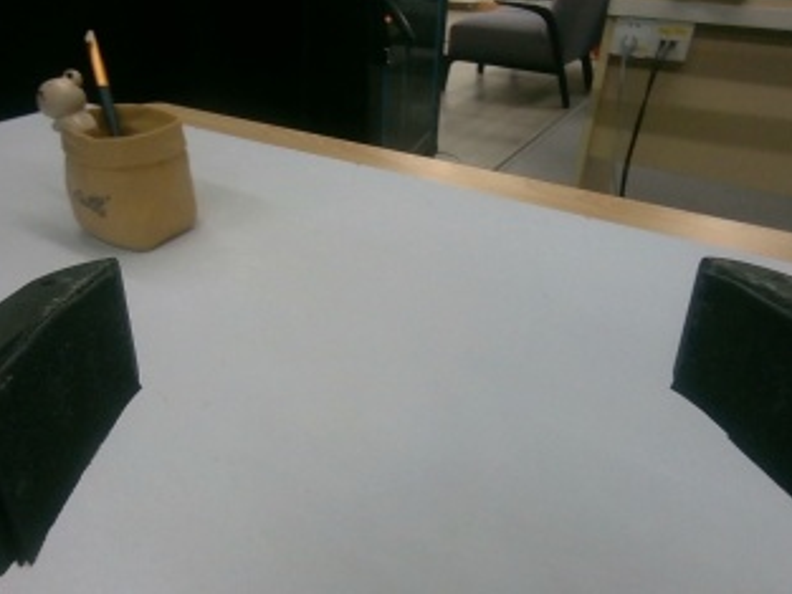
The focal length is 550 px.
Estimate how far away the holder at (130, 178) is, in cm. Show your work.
Actual size ≈ 7.9 cm
Edges: (66, 189), (188, 167)
Size in the image = √((188 − 66)² + (189 − 167)²) = 124 px
Depth = focal length × actual size ÷ size in the image = 550 × 7.9 ÷ 124 = 35.0 cm
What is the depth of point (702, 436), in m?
0.23
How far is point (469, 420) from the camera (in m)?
0.24
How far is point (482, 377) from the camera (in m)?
0.26
